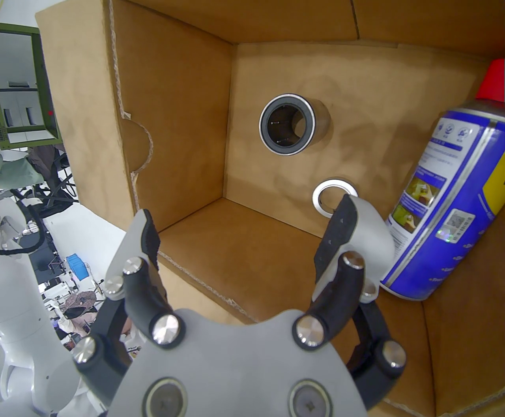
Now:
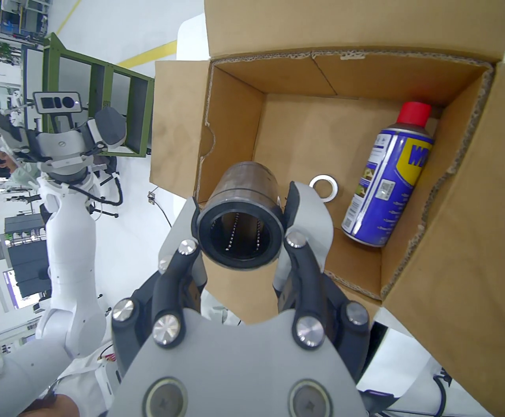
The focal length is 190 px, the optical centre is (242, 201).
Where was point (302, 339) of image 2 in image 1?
on the gripper
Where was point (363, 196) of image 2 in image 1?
[411, 229]
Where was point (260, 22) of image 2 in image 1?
out of view
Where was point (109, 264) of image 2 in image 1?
[103, 252]
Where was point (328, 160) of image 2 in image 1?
[342, 155]
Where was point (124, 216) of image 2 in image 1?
hidden
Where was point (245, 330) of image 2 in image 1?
on the gripper
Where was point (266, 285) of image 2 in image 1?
hidden
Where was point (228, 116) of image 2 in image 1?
[170, 92]
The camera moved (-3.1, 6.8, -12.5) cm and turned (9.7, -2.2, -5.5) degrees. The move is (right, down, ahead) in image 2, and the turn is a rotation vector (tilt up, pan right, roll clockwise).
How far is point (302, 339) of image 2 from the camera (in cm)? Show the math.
In image 1: it moves with the camera, so can't triangulate
Estimated depth ≈ 5.4 cm
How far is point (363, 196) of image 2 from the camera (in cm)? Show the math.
In image 1: (411, 229)
Lens distortion: too large to triangulate
Estimated depth ≈ 25.7 cm
